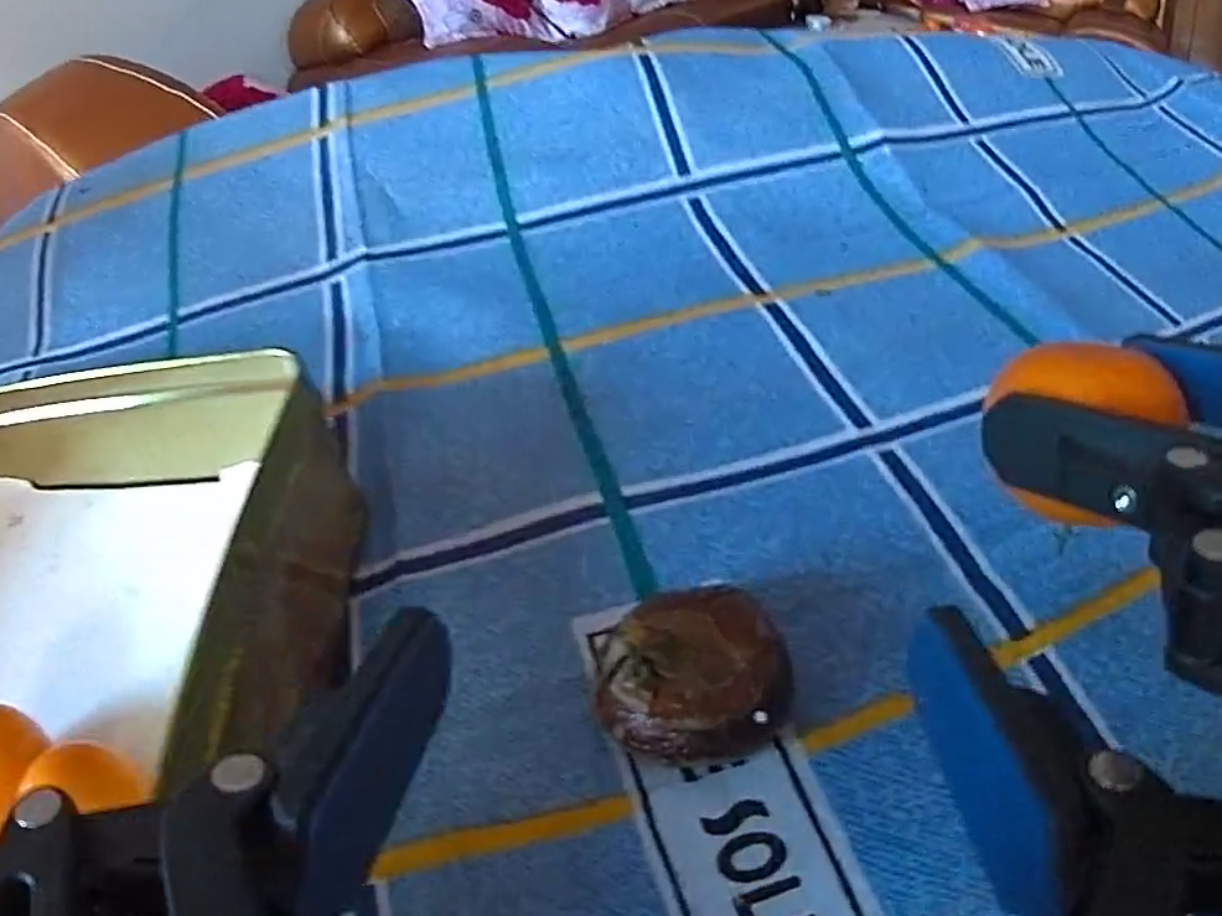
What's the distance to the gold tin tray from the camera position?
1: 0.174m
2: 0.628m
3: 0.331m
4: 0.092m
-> 1
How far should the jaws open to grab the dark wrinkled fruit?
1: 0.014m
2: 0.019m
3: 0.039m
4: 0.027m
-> 3
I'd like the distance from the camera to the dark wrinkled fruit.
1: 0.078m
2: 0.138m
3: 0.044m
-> 2
